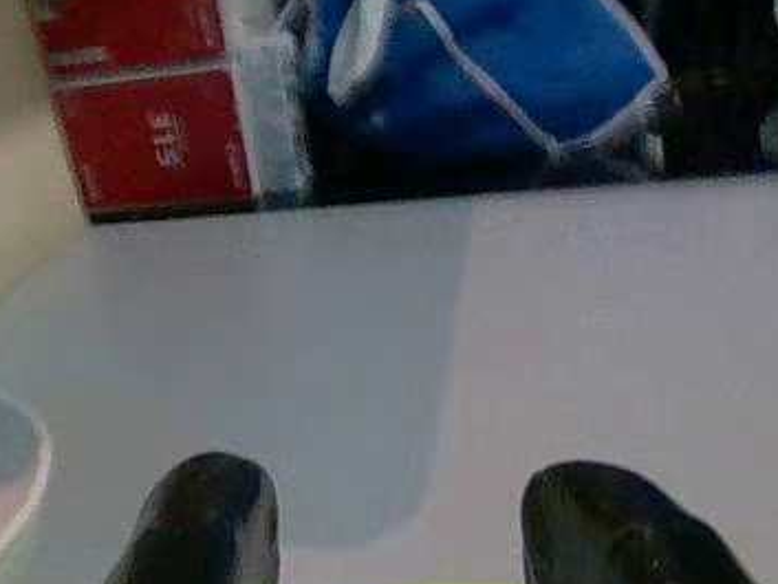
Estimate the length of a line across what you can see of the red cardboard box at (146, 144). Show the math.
Physical size ≈ 14.1 cm
Edge pixels: (68, 153), (241, 134)
Size in pixels = √((241 - 68)² + (153 - 134)²) = 174 px
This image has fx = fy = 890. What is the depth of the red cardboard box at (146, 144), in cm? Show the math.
Distance from the camera = focal length · physical size / size in pixels = 890 · 14.1 / 174 = 72.1 cm
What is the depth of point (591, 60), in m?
0.650
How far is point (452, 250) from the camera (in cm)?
52.2
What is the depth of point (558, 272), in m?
0.474
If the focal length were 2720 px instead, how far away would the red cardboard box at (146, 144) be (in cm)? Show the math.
Distance from the camera = focal length · physical size / size in pixels = 2720 · 14.1 / 174 = 220.4 cm
